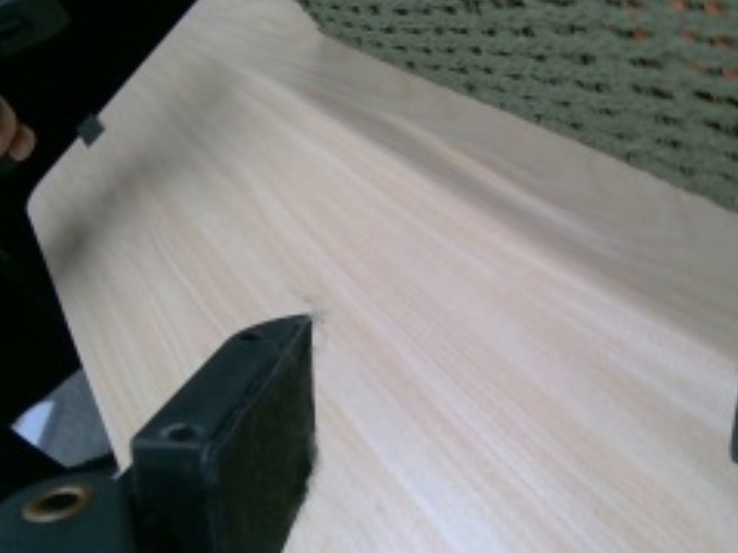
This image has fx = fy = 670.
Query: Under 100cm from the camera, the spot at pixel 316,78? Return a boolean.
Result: True
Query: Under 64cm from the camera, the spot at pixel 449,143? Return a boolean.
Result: True
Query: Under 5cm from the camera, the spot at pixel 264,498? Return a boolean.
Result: False
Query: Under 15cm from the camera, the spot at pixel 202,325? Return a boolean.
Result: False
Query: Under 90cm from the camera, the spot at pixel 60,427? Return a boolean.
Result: False
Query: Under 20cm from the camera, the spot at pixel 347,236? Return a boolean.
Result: False
